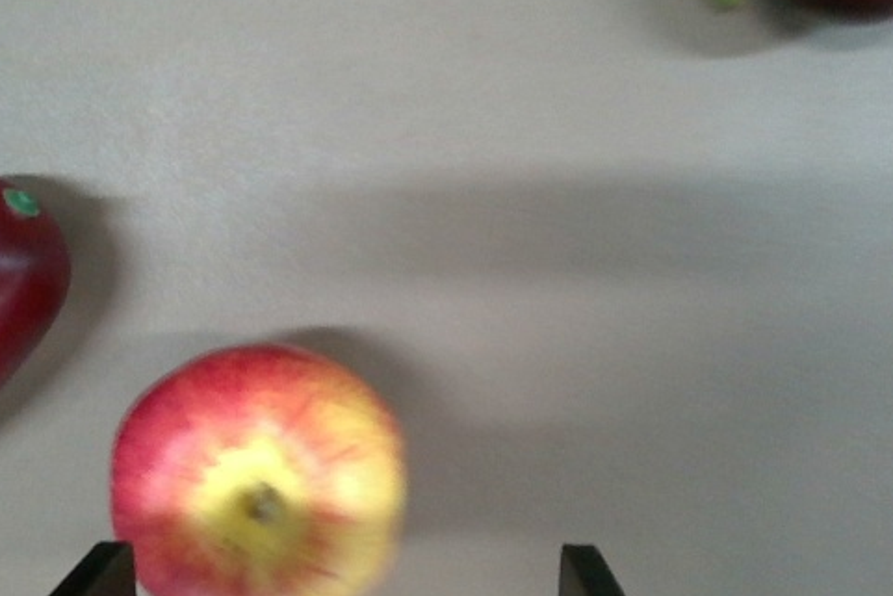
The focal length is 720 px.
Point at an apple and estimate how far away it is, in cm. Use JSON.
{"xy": [260, 470], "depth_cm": 16.7}
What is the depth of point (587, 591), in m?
0.129
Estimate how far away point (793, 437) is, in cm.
22.7
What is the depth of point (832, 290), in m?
0.220
